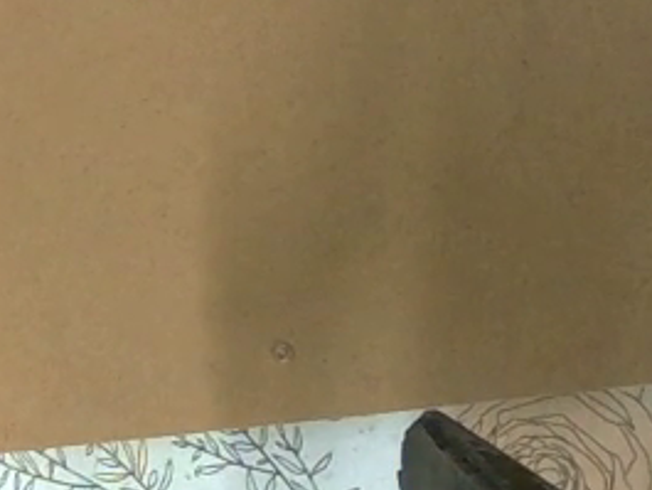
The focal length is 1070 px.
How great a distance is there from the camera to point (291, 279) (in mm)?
210

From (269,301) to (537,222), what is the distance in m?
0.05

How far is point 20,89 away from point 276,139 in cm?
6.5

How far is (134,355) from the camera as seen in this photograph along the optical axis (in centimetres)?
22.7

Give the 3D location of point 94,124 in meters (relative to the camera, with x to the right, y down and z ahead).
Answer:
(-0.050, -0.026, 0.227)

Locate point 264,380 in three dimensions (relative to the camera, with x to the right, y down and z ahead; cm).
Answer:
(-1.3, 2.7, 21.4)

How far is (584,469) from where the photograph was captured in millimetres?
193

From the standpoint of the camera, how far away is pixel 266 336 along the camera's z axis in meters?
0.21

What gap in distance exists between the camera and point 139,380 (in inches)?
8.92

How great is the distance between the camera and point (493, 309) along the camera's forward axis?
0.20 metres

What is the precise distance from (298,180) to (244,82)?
0.02m

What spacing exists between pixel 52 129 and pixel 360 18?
74 millimetres

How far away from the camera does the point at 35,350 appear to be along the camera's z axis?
0.780 ft

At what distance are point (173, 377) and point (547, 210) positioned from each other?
0.08 m

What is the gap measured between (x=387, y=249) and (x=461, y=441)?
0.08 metres

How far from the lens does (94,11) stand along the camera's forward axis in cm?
22.5

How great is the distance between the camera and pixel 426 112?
19.8 cm

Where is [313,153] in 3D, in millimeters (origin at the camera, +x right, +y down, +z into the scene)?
(-3, -17, 207)
